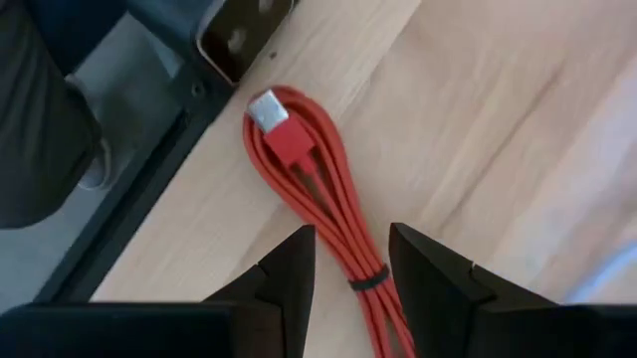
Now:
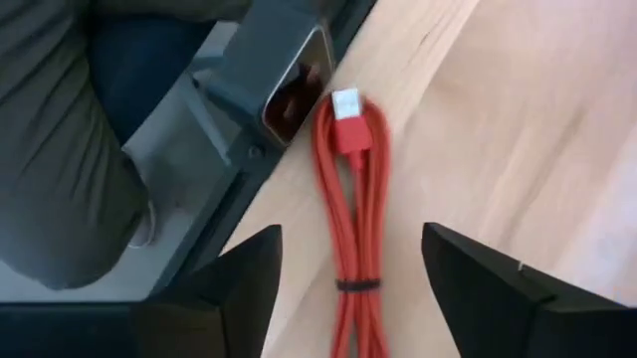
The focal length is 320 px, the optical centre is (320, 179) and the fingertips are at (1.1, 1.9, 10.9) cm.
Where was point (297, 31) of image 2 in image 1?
out of view
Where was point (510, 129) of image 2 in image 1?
[481, 88]
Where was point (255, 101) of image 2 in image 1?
[185, 24]
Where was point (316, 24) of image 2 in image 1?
out of view
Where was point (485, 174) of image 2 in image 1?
[448, 137]
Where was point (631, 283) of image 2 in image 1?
[573, 253]
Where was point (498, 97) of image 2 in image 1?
[473, 51]
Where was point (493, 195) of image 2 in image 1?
[453, 160]
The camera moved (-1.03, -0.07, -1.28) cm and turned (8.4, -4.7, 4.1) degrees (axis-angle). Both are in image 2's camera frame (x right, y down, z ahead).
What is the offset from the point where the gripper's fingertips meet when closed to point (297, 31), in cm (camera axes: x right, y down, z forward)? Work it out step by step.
Same point in image 1: out of view, so can't triangulate
Depth by eye ≈ 11.2 cm
Right of the camera = (x - centre x) × depth / focal length = (297 - 320) × 11.2 / 320 = -0.8 cm
Down from the camera = (y - centre y) × depth / focal length = (31 - 179) × 11.2 / 320 = -5.2 cm
From the fingertips = (right, down, depth) - fingertips = (-0.8, -5.2, 11.2) - (1.1, 1.9, 10.9) = (-1.9, -7.1, 0.3) cm
Between the fingers? no
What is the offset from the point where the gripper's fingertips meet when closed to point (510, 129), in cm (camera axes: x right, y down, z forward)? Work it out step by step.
Same point in image 1: (481, 88)
Lens distortion: small
Without the rotation = (481, 88) rotated by (-8.4, 4.7, -4.1) degrees = (504, 122)
Shift in y = 122 - 129 = -7 px, too small to triangulate
Depth by eye ≈ 15.3 cm
Right of the camera = (x - centre x) × depth / focal length = (510 - 320) × 15.3 / 320 = 9.1 cm
Down from the camera = (y - centre y) × depth / focal length = (129 - 179) × 15.3 / 320 = -2.4 cm
From the fingertips = (right, down, depth) - fingertips = (9.1, -2.4, 15.3) - (1.1, 1.9, 10.9) = (8.0, -4.3, 4.4) cm
Between the fingers? no
